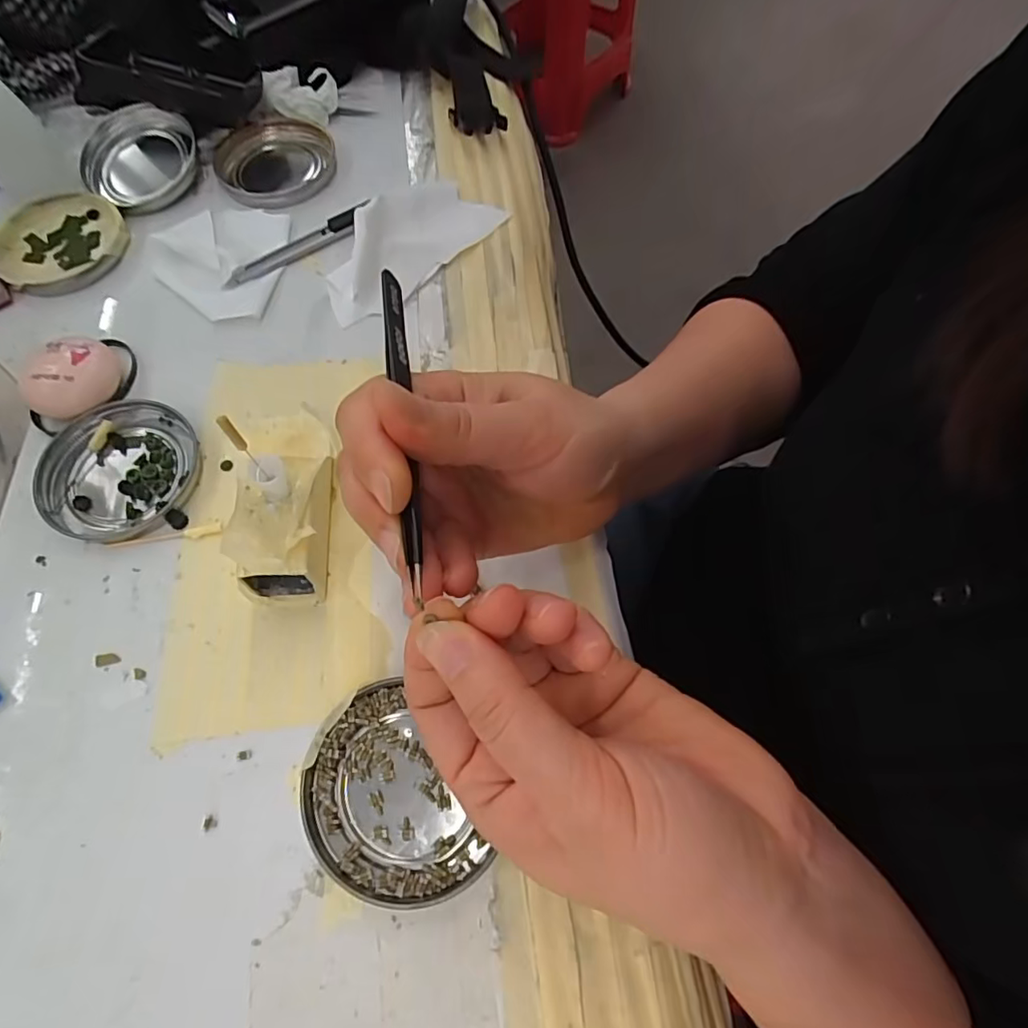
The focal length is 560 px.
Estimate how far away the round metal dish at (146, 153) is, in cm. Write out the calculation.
Edge pixels: (79, 160), (199, 160)
Real size across the view ≈ 7.8 cm
Size in the image = 199 - 79 = 120 px
Depth = focal length · real size / size in the image = 560 · 7.8 / 120 = 36.4 cm
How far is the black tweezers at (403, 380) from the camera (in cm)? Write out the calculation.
Edge pixels: (387, 269), (421, 606)
Real size across the view ≈ 10.9 cm
Size in the image = √((421 - 387)² + (606 - 269)²) = 339 px
Depth = focal length · real size / size in the image = 560 · 10.9 / 339 = 18.0 cm
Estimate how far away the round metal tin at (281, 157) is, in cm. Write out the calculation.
Edge pixels: (212, 162), (337, 162)
Real size across the view ≈ 8.4 cm
Size in the image = 337 - 212 = 125 px
Depth = focal length · real size / size in the image = 560 · 8.4 / 125 = 37.6 cm
